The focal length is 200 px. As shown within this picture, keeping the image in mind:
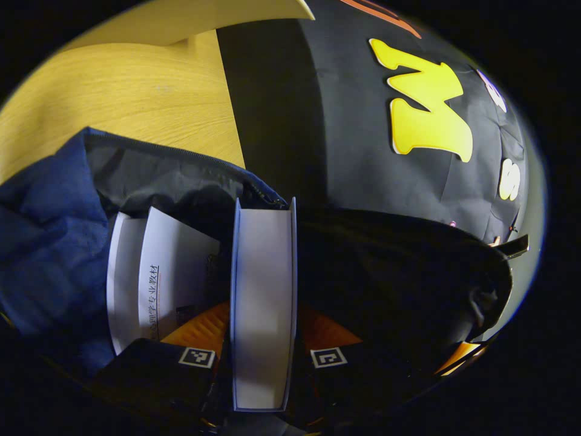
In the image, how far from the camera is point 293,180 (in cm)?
40.8

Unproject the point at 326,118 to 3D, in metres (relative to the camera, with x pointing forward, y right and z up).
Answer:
(0.325, 0.077, 0.218)

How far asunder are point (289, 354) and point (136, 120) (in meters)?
0.258

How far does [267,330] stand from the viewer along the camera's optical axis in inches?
3.84

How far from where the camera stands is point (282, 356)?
0.296 feet

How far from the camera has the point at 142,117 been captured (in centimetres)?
12.6

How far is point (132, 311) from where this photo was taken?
0.073 meters

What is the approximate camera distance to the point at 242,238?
0.114m

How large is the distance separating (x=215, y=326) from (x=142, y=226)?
0.085 meters

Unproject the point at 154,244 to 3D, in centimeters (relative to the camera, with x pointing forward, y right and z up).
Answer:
(9.5, -8.3, -1.8)

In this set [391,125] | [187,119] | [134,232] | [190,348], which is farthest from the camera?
[391,125]

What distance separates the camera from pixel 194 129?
0.728 feet

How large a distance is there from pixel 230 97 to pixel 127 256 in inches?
15.07

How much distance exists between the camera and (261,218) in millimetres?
122

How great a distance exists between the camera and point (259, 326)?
98 millimetres

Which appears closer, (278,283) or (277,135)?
(278,283)

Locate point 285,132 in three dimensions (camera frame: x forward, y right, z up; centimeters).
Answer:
(34.7, -0.4, 19.3)

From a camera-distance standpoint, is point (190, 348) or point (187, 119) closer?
point (190, 348)

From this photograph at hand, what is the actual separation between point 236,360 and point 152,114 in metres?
0.264

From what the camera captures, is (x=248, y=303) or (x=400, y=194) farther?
(x=400, y=194)

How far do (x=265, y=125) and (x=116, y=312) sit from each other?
399 millimetres

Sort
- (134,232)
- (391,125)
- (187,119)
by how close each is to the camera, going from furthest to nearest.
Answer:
(391,125) > (187,119) > (134,232)

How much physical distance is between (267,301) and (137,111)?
22.7 cm
